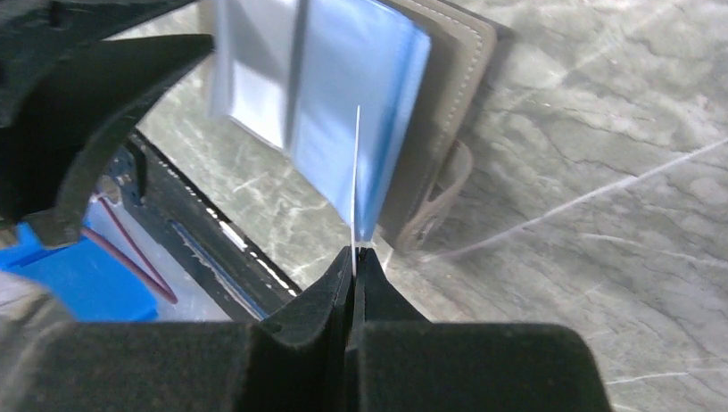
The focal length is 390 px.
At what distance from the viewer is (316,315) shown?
83 millimetres

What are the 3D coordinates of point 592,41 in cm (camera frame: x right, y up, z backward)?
(6.8, 4.9, -11.3)

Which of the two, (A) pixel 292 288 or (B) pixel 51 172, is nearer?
(B) pixel 51 172

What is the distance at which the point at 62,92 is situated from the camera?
15.6 cm

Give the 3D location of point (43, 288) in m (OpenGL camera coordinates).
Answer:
(-0.077, -0.020, -0.093)

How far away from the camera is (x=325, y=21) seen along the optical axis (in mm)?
158

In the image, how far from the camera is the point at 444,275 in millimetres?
190

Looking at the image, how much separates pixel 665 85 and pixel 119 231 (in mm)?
547

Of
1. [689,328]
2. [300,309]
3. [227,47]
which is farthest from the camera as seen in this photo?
[227,47]

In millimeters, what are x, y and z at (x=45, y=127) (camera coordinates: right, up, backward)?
(-118, 29, -145)

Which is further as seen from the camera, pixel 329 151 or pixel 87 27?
pixel 329 151

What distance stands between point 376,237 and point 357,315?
126 mm

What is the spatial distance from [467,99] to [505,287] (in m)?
0.084

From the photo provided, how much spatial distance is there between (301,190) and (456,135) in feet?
0.358

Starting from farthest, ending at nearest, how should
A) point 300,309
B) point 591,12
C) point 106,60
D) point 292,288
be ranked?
point 292,288, point 106,60, point 591,12, point 300,309

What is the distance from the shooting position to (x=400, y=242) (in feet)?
0.651

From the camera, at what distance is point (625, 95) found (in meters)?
0.114

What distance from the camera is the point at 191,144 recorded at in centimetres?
28.9

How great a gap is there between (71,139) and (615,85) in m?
0.186

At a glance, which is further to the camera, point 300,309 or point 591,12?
point 591,12

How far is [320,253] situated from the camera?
248 millimetres

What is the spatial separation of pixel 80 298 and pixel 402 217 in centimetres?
49.2

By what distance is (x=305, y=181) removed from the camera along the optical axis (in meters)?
0.225
